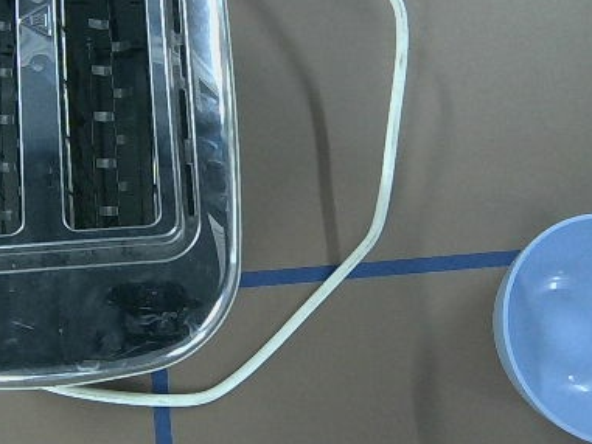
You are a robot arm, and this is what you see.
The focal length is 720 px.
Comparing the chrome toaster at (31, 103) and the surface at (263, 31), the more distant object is the surface at (263, 31).
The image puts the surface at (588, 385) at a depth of 19.0 inches.
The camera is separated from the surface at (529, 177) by 20.1 inches.
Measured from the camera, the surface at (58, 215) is 10.6 inches away.
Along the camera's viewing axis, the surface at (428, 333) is 18.9 inches out.
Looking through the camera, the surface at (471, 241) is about 19.5 inches away.
